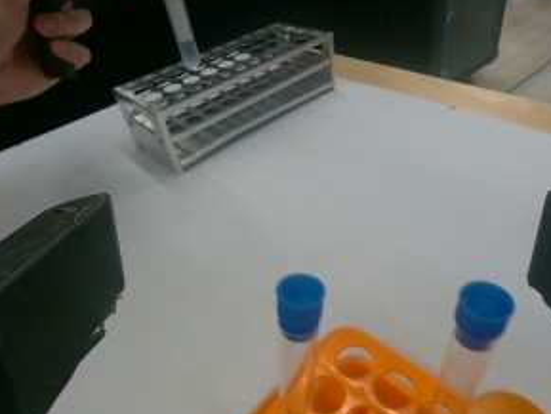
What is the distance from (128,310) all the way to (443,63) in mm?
1724

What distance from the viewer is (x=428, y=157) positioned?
0.398m

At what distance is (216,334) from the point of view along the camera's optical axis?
0.921ft

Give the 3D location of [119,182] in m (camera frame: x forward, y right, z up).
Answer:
(0.447, -0.165, 0.026)

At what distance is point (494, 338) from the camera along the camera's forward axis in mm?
125

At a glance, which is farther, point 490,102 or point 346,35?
point 346,35

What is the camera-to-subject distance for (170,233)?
370 millimetres

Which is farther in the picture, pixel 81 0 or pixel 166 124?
pixel 166 124

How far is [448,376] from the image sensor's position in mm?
146

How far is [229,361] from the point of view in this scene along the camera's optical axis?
26.4 centimetres

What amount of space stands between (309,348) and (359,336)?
7.4 cm

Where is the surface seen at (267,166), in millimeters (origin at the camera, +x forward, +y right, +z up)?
(428, -7, 41)

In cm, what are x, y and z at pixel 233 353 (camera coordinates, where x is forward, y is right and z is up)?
(26.7, -2.7, -9.5)

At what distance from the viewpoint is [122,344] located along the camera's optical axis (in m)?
0.287

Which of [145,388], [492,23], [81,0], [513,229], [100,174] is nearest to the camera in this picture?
[145,388]

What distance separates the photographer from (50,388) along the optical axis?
2.58 inches

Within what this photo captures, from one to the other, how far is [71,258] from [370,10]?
1644mm

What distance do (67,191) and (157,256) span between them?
0.168 m

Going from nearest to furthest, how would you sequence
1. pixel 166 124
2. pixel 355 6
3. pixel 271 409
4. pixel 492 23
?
pixel 271 409, pixel 166 124, pixel 355 6, pixel 492 23

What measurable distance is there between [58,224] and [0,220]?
1.401ft

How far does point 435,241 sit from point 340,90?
0.947 ft

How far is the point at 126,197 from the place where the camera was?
0.424 meters

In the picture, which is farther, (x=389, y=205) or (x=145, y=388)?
(x=389, y=205)
